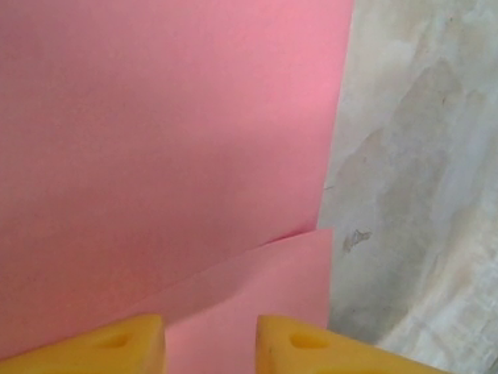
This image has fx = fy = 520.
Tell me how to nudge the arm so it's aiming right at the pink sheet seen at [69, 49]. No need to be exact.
Left 0.02 meters and up 0.06 meters
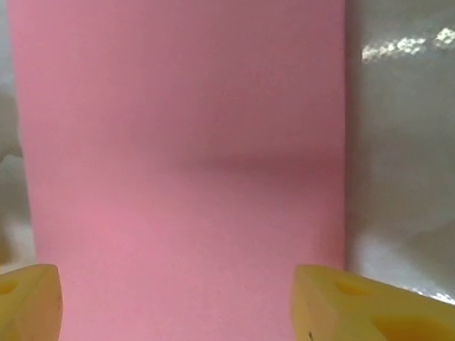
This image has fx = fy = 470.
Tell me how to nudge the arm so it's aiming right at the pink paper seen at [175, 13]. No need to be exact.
Left 0.00 meters and up 0.04 meters
